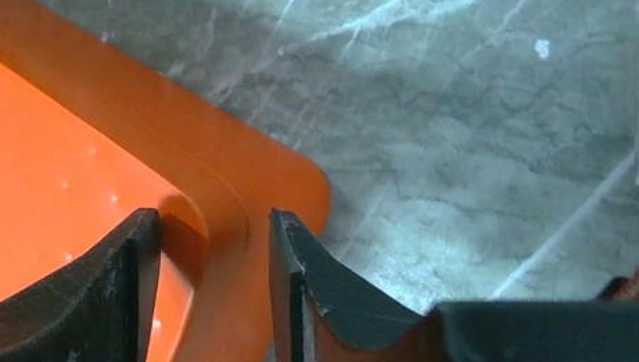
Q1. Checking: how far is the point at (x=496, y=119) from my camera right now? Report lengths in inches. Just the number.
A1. 6.8

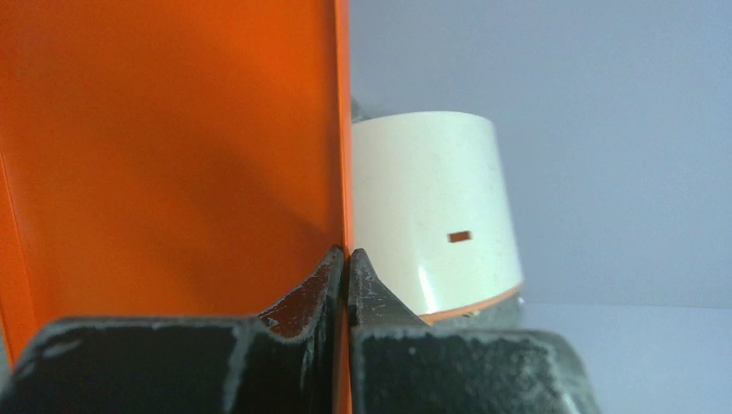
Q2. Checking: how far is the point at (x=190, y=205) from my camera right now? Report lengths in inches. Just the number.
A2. 6.5

